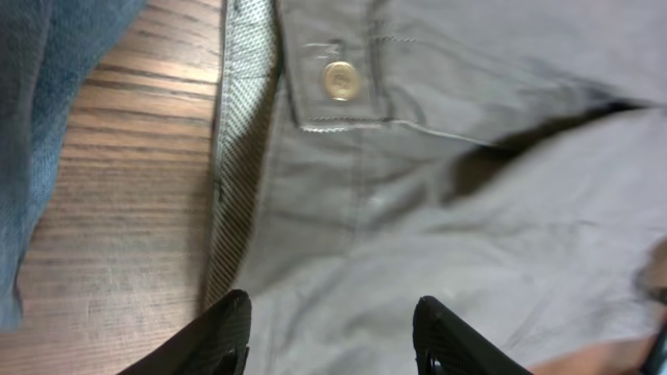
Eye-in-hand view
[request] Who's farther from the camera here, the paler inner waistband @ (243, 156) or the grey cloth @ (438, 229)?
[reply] the grey cloth
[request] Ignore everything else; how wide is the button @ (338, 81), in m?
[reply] 0.017 m
